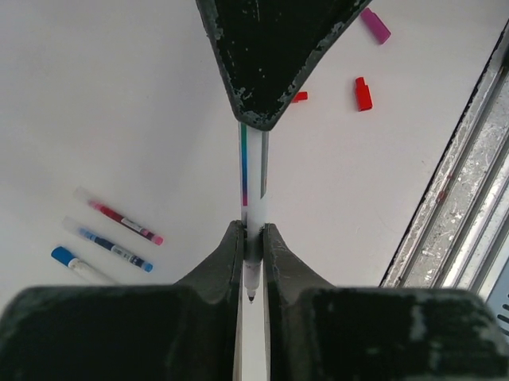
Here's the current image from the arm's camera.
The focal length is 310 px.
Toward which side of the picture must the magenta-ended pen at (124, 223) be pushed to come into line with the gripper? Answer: Right
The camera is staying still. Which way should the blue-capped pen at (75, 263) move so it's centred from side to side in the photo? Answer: Right
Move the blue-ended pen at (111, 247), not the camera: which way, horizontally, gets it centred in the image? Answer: Right
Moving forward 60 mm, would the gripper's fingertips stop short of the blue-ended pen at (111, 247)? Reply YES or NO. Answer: YES
